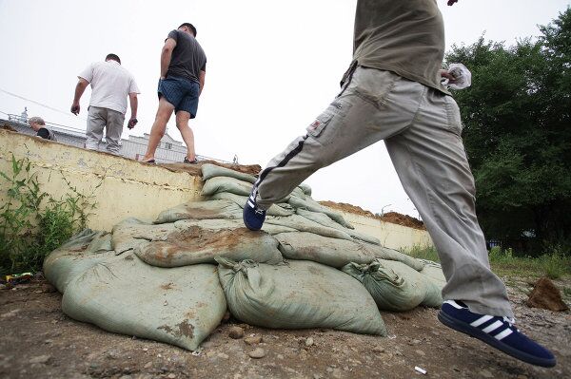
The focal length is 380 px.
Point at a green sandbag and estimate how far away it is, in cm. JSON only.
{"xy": [298, 296], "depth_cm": 165.2}
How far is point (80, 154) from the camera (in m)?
2.579
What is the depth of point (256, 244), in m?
1.862
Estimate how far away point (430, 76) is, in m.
1.625
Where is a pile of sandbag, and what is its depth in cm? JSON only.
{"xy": [238, 270], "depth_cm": 173.9}
